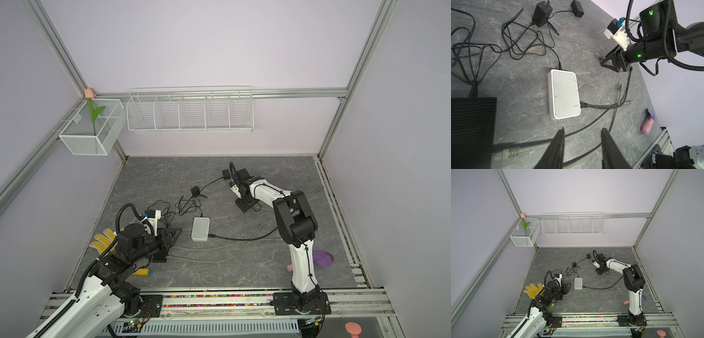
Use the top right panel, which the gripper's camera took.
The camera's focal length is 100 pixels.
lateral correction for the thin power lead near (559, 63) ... Left 5.4 cm
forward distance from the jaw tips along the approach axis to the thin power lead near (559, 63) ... 20.1 cm
